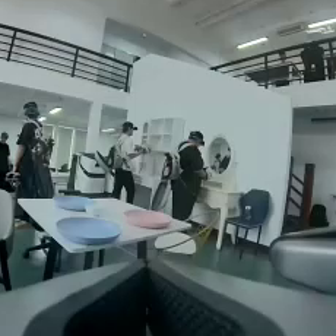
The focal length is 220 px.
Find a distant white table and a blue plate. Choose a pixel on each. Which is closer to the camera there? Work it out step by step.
Distant white table: at (56, 210), depth ≈ 105.3 cm
Blue plate: at (89, 231), depth ≈ 83.8 cm
Comparison: 83.8 < 105.3
Answer: blue plate
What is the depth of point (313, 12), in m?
4.837
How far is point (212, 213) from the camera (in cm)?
327.5
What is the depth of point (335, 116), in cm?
363.9
